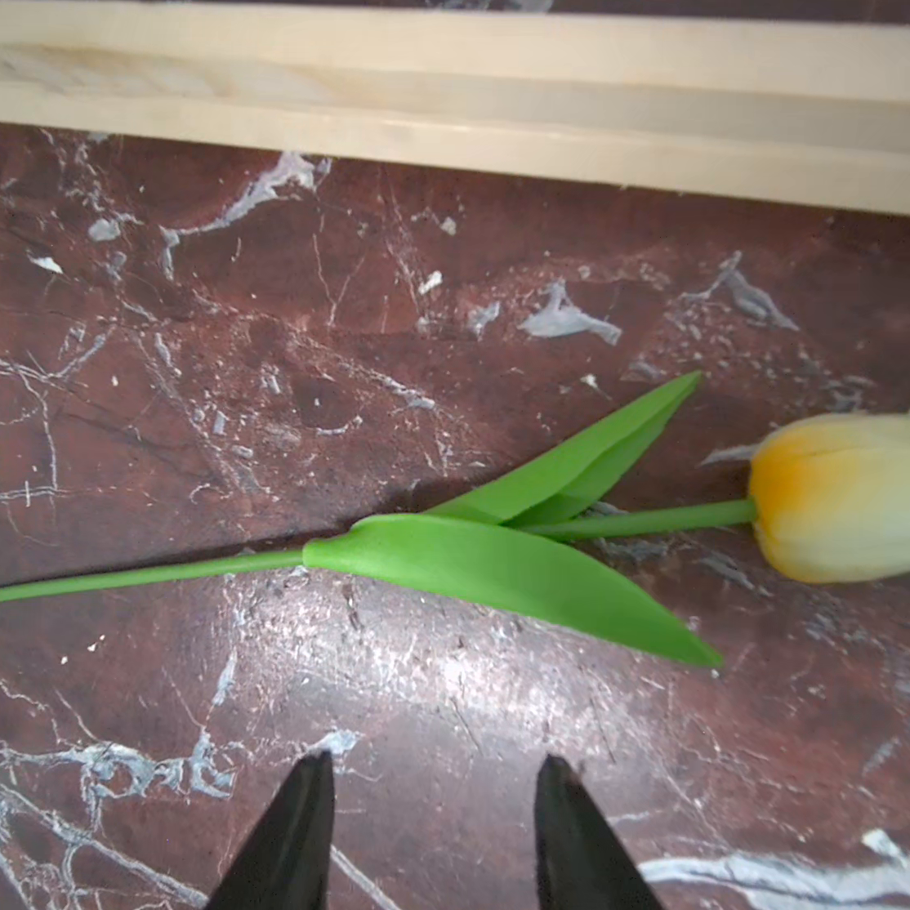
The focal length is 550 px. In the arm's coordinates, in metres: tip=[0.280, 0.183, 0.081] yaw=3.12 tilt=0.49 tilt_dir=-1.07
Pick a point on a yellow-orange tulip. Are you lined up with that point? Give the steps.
Yellow-orange tulip: pixel (461, 558)
Going straight down, the gripper lands at: (491, 643)
Gap right in the image ≈ -0.006 m
Gap up in the image ≈ 0.027 m
Image right, in the arm's axes = (cos(yaw), sin(yaw)) = (cos(3.12), sin(3.12)) = (-1.000, 0.022)
Image up, in the arm's axes = (-sin(yaw), cos(yaw)) = (-0.022, -1.000)
Move = gap right · image right + gap up · image up = -0.006 · (-1.000, 0.022) + 0.027 · (-0.022, -1.000) = (0.005, -0.027) m
Goal = tip + move = (0.280, 0.183) + (0.005, -0.027) = (0.285, 0.156) m
Length of the move = √(0.005² + (-0.027)²) = 0.027 m
Lined up (within 0.02 m)? 0.027 ≥ 0.02, so no
